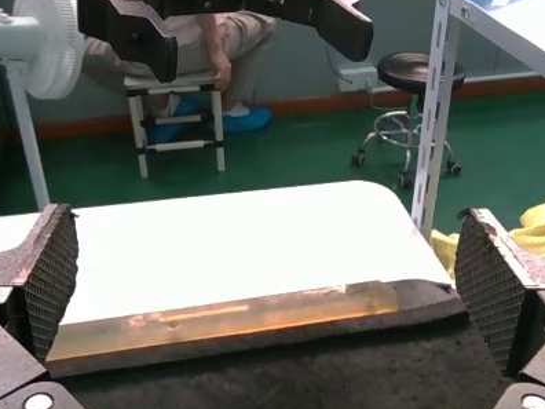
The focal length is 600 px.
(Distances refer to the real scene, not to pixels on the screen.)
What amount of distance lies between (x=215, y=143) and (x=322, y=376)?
1.92 meters

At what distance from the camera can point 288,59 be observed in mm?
2688

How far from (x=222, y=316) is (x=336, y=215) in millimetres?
233

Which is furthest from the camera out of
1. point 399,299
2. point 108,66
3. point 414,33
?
point 414,33

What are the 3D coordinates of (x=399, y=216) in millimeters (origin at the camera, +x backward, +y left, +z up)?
(-756, -156, -15)

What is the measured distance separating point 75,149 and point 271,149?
0.86 m

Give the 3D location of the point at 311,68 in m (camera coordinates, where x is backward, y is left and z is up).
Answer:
(-2.733, -0.174, 0.620)

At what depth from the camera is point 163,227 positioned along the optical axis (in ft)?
2.39

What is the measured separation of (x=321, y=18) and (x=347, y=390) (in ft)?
1.06

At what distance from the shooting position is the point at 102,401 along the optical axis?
1.639 ft

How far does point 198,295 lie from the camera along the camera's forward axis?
62.3cm

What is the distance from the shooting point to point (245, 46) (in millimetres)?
2344

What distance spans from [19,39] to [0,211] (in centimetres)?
80.4

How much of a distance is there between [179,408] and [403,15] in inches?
97.67

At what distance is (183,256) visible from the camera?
2.235 feet

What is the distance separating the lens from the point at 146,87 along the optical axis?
218.8 cm

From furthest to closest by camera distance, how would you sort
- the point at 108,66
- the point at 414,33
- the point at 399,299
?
the point at 414,33 > the point at 108,66 > the point at 399,299

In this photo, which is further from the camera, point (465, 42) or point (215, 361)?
point (465, 42)

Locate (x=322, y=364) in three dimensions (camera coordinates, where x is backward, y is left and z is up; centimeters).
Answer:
(-54.0, -4.4, -14.1)

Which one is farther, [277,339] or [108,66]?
[108,66]

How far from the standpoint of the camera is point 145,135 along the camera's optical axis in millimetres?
2362

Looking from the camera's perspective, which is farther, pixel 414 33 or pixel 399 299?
pixel 414 33

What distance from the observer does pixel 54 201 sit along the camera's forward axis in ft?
7.36
